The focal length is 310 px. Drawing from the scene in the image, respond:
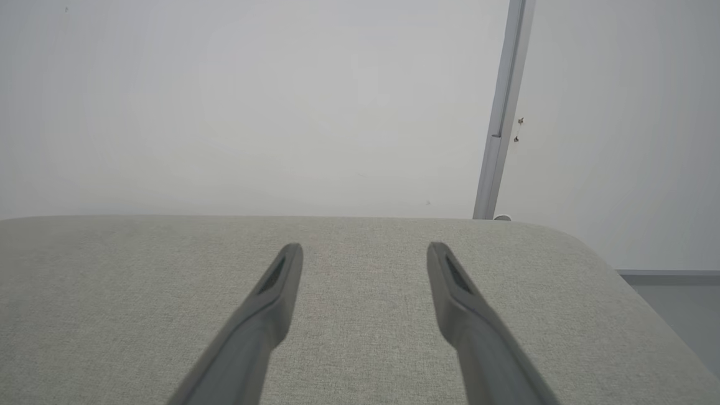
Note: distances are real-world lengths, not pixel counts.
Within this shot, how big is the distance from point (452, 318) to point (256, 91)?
0.595 metres

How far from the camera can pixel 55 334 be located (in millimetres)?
285

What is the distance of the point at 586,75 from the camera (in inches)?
22.82

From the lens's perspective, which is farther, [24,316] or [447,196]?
[447,196]

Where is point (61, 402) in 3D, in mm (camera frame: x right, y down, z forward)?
(-240, 161, 232)

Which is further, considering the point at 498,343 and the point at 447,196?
the point at 447,196

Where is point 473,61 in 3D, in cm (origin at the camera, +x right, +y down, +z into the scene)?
(20.5, -25.6, 55.3)

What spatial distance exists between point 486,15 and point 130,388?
685mm

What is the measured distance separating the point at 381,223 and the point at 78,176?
68.9cm

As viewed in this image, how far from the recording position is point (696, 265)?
766 millimetres

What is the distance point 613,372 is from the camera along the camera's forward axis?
0.251 metres

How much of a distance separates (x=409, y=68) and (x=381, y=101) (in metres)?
0.078

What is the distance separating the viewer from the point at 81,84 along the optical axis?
1.891 feet

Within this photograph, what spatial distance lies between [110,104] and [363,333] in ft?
2.190

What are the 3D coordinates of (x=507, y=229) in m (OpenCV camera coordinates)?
(0.225, 0.041, 0.471)

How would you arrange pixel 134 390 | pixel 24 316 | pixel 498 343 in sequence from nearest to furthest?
pixel 498 343 → pixel 134 390 → pixel 24 316

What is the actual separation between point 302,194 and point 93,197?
0.481 meters

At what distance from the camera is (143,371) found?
0.254m

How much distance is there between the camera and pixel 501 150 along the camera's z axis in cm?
62.4

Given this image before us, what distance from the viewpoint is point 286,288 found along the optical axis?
0.293ft

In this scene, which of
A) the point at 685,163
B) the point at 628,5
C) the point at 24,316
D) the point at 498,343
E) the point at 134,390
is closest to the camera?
the point at 498,343

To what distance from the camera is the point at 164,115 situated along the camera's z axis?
60.0 centimetres

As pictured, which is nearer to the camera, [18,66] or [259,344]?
[259,344]
